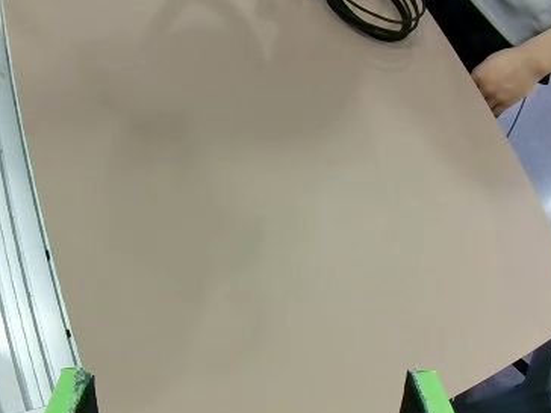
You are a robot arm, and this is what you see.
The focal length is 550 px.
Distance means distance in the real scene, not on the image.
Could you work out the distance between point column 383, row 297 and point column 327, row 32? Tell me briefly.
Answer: The distance is about 341 mm.
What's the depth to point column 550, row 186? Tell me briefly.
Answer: That's 2245 mm.
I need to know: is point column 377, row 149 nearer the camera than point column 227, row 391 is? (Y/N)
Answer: N
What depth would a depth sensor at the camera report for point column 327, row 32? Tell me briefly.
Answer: Depth: 663 mm.
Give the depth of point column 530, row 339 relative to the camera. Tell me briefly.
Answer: 567 mm, roughly.
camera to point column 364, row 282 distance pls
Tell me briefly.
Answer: That's 511 mm.
